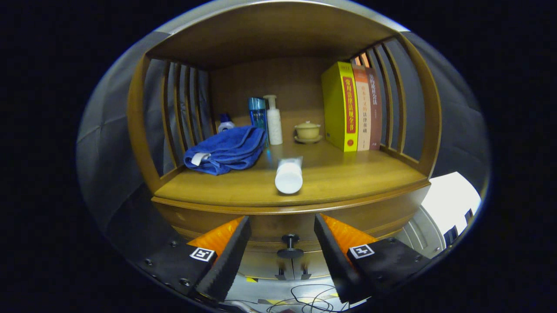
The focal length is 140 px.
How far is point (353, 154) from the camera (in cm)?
32.0
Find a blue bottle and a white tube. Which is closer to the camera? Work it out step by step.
Blue bottle: at (257, 114), depth ~ 44.2 cm
White tube: at (289, 175), depth ~ 18.3 cm
Depths: 18.3 < 44.2
Closer: white tube
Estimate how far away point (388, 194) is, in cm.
16.8
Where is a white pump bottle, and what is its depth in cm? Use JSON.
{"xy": [273, 121], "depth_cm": 47.4}
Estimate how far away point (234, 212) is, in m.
0.17
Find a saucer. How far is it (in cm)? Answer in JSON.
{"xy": [307, 141], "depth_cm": 45.2}
